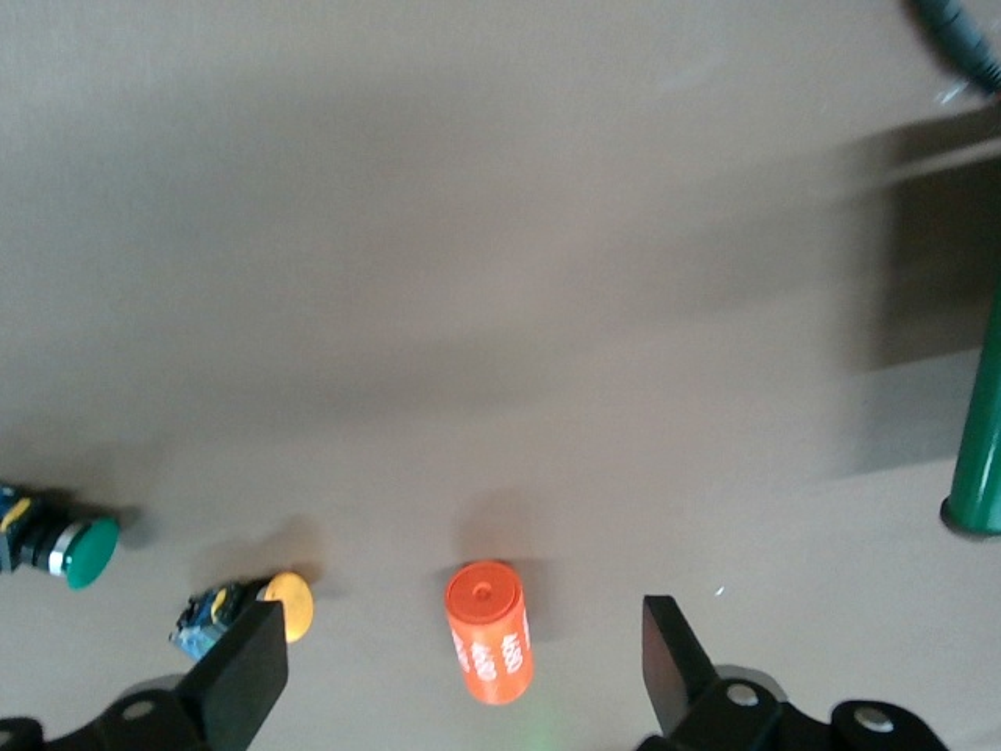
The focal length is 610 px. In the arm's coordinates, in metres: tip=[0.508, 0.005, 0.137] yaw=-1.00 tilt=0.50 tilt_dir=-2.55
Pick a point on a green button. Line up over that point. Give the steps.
Green button: pixel (88, 554)
Going straight down, the gripper lands at: (477, 343)
Offset right in the picture ≈ -0.214 m
Offset up in the picture ≈ -0.110 m
Picture right, in the arm's axes = (cos(yaw), sin(yaw)) = (cos(-1.00), sin(-1.00)) = (0.540, -0.841)
Picture up, in the arm's axes = (-sin(yaw), cos(yaw)) = (0.841, 0.540)
Move = offset right × picture right + offset up × picture up = -0.214 × (0.540, -0.841) + (-0.110) × (0.841, 0.540) = (-0.208, 0.121) m
Goal = tip + move = (0.508, 0.005) + (-0.208, 0.121) = (0.300, 0.126) m
Length of the move = √((-0.208)² + 0.121²) = 0.241 m
Already lined up (within 0.02 m)? 0.241 ≥ 0.02, so no
